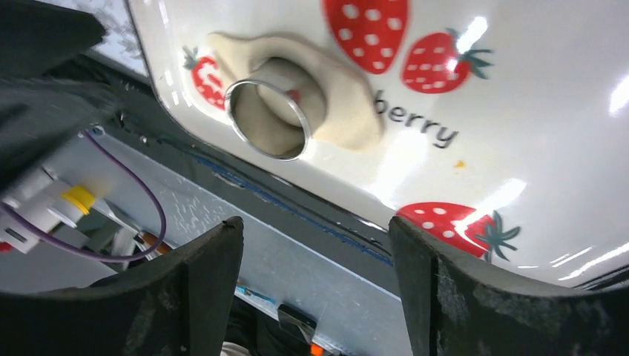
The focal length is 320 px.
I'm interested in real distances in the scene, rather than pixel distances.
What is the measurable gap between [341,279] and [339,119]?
0.834 ft

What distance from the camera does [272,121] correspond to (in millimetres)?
237

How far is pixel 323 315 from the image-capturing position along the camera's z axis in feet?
1.801

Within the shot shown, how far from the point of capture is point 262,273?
54.1 cm

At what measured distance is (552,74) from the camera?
0.464ft

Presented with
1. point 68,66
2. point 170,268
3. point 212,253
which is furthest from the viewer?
point 68,66

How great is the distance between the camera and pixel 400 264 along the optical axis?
0.423 ft

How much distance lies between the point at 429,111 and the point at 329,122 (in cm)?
6.6

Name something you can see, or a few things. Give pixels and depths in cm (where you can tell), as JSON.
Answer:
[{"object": "metal ring cutter", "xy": [268, 119]}, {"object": "dough", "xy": [344, 96], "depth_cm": 19.5}]

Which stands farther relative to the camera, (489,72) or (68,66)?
(68,66)

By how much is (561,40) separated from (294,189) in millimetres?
226

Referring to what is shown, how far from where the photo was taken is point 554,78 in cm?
14.2

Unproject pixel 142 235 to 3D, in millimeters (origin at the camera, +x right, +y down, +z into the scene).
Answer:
(-400, 123, 727)

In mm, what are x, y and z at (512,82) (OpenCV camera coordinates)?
(93, -47, 151)

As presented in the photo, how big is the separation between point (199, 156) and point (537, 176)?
1.006 ft

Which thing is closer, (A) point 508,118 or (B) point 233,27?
(A) point 508,118

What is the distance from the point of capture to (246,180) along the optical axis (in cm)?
34.3

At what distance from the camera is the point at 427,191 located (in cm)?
22.7
